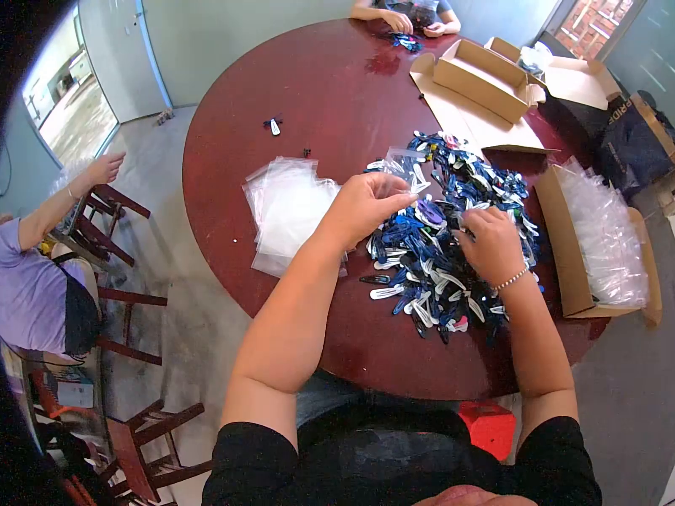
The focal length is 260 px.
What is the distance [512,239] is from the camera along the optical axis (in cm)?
29.5

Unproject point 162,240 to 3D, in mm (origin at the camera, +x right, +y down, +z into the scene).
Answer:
(-1029, -73, 1254)

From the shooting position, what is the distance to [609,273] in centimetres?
27.1

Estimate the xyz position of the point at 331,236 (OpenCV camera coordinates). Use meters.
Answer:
(-0.007, -0.018, 0.291)

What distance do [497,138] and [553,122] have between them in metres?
0.33

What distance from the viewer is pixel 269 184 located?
42.1 centimetres

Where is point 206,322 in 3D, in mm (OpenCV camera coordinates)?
(-658, 332, 1131)

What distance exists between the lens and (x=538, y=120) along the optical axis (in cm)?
57.6

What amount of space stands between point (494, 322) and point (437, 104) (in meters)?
0.52

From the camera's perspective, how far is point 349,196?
11.78 inches

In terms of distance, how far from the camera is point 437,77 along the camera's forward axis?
548 mm

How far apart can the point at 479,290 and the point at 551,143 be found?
24.06 inches

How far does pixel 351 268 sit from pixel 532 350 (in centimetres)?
28.7

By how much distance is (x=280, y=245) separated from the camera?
38.0 cm

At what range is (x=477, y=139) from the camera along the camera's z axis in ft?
1.64

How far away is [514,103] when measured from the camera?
1.553 ft
